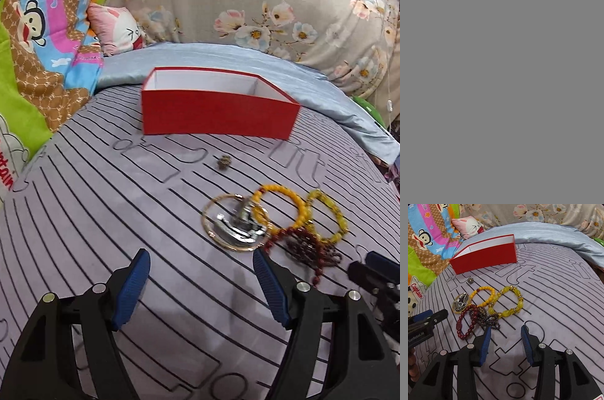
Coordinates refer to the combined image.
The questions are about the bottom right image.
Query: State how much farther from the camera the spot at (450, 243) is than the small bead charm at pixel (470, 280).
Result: roughly 33.0 centimetres
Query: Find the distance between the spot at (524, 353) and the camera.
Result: roughly 11.2 centimetres
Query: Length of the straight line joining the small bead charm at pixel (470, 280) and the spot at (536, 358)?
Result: roughly 23.7 centimetres
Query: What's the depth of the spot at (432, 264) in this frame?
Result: roughly 40.0 centimetres
